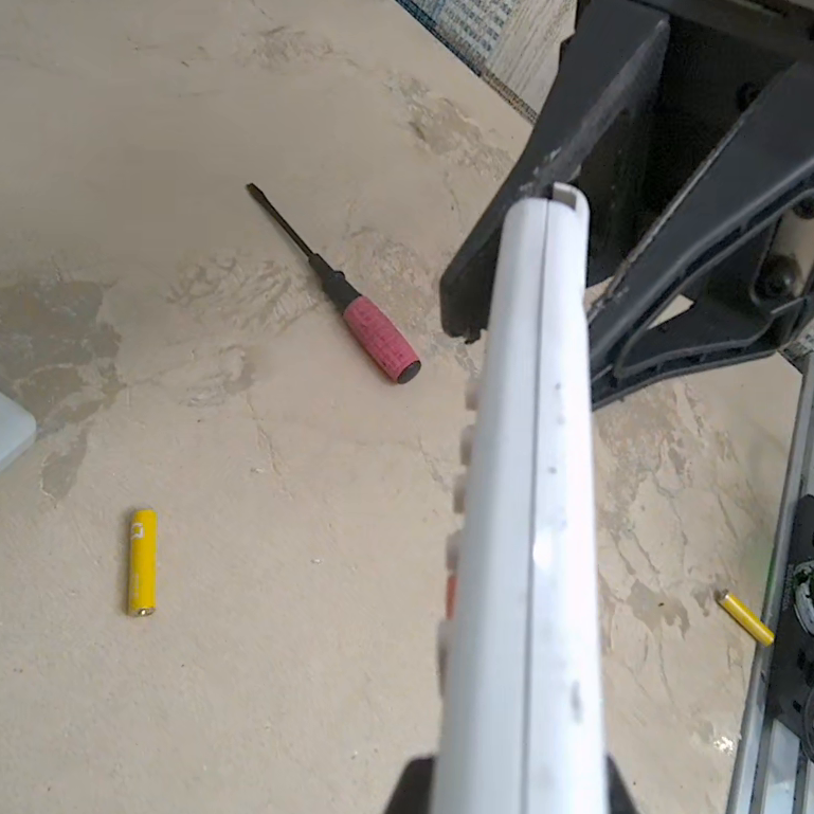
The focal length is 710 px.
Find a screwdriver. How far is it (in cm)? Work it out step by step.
Location: (374, 331)
Edges: (254, 184), (411, 377)
Size in pixels = sqrt((411 - 254)**2 + (377 - 184)**2) = 249 px
Physical size ~ 16.4 cm
Depth = focal length * physical size / size in pixels = 710 * 16.4 / 249 = 46.8 cm
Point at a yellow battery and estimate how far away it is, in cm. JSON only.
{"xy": [141, 596], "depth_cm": 29.9}
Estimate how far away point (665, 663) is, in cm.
43.2
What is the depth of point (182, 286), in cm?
40.2
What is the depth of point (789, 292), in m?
0.17
